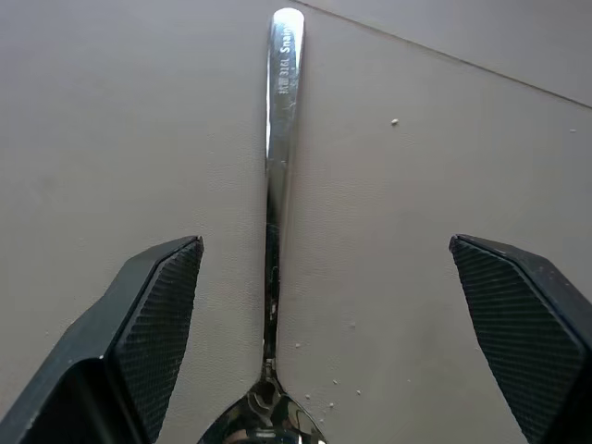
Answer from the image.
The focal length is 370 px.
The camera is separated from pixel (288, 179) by 5 in.
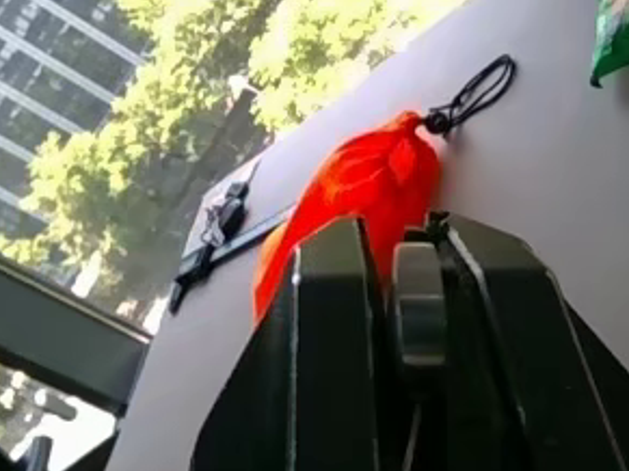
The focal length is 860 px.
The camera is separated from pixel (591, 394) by 3 in.
